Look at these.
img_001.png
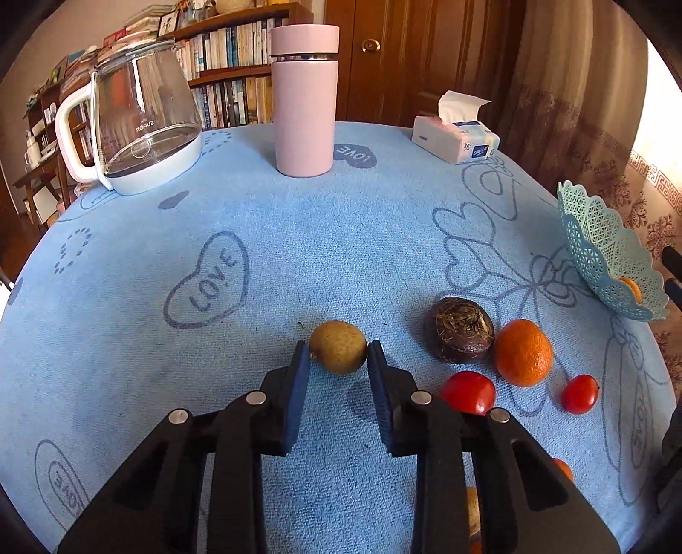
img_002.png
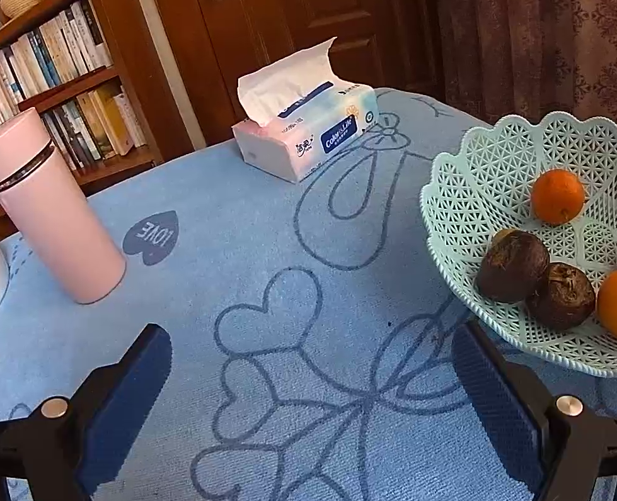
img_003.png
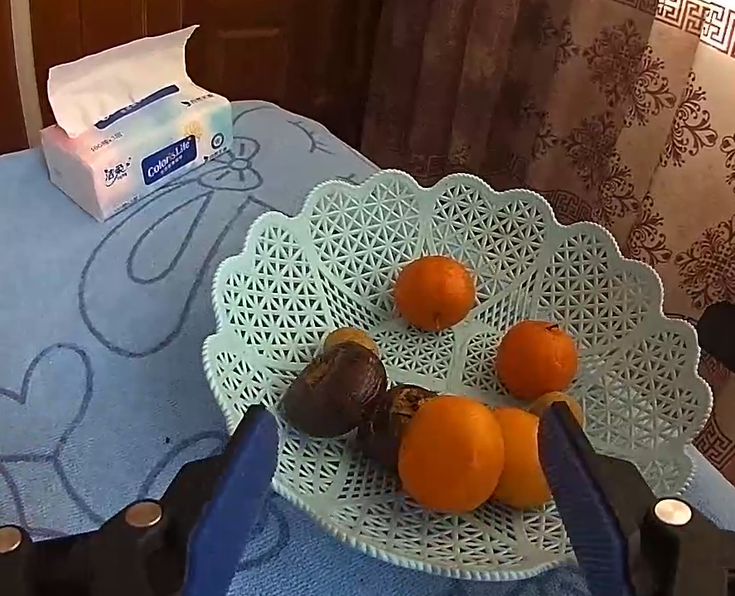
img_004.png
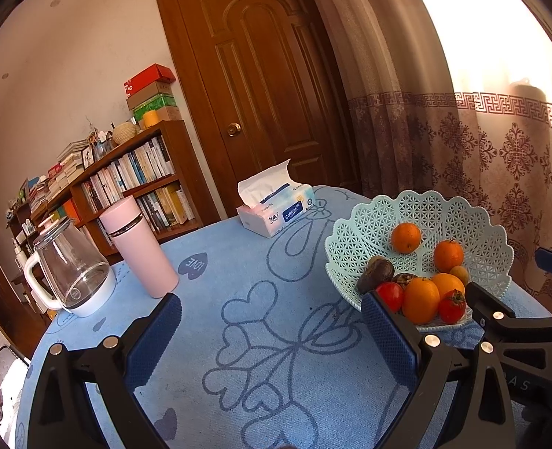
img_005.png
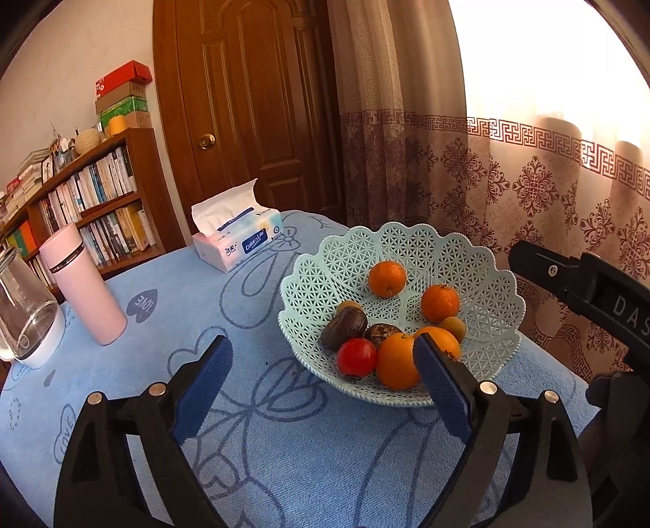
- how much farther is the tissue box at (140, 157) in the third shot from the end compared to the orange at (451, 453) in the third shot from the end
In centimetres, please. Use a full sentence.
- Subtracting the depth of the orange at (451, 453) in the third shot from the end from that of the tissue box at (140, 157) in the third shot from the end gives 15.0 cm.
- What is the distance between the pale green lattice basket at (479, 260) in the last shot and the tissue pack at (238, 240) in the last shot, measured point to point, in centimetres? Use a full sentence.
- The 3D distance between the pale green lattice basket at (479, 260) in the last shot and the tissue pack at (238, 240) in the last shot comes to 31.5 cm.
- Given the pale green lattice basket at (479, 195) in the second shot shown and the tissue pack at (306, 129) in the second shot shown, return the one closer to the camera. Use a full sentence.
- Out of the pale green lattice basket at (479, 195) in the second shot shown and the tissue pack at (306, 129) in the second shot shown, closest to the camera is the pale green lattice basket.
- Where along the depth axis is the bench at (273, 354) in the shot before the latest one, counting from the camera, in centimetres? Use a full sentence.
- Measured from the camera, the bench at (273, 354) in the shot before the latest one is 19.4 cm away.
